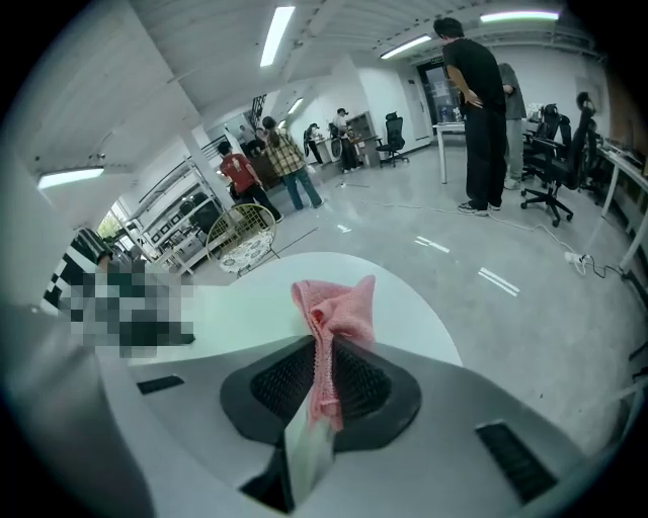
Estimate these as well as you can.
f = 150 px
**Question:** Is the spot at pixel (378, 157) nearer to the camera than the spot at pixel (361, 184), or the other way round?
**Answer:** The spot at pixel (361, 184)

**Question:** Checking: how far is the spot at pixel (448, 151) from my camera right now? Round it.
**Answer:** 2.6 metres

**Question:** Find how much deeper the spot at pixel (200, 201) is than the spot at pixel (382, 296) in this image. Round it.
**Answer:** 2.1 metres

**Question:** Which is closer to the camera if you compare the spot at pixel (399, 263) and the spot at pixel (319, 225)?
**Answer:** The spot at pixel (399, 263)

